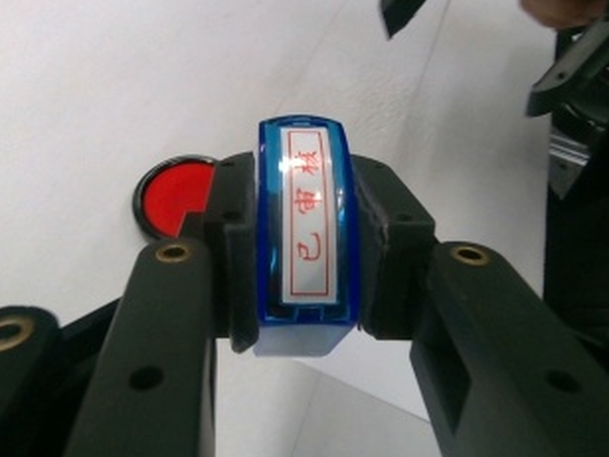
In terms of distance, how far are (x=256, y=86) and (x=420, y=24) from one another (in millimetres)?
185

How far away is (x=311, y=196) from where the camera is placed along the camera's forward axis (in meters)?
0.099

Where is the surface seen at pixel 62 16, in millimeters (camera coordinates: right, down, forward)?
(-203, -177, 342)

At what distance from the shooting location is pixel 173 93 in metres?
0.311

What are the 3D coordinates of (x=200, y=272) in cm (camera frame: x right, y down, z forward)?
(-1.8, 0.7, 7.2)

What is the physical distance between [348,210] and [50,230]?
207 millimetres

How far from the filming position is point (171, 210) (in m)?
0.243

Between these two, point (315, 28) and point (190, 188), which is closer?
point (190, 188)

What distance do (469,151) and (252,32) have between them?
20.4cm

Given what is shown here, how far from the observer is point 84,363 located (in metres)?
0.066

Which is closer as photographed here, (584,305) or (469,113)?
(584,305)

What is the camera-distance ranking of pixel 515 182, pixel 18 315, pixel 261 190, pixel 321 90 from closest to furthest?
pixel 18 315 → pixel 261 190 → pixel 515 182 → pixel 321 90

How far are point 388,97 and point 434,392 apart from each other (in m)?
0.302

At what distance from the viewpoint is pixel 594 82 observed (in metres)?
0.778

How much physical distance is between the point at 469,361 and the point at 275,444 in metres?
0.159

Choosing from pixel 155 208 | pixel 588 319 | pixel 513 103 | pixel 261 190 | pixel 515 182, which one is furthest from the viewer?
pixel 513 103

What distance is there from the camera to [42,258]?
22.6 cm

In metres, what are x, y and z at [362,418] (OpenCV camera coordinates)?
(0.028, 0.092, 0.210)

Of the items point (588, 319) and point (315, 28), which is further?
point (315, 28)

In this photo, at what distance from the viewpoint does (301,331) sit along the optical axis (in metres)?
0.100

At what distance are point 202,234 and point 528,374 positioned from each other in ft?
0.190

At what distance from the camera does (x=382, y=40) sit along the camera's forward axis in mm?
388

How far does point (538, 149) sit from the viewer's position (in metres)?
0.340
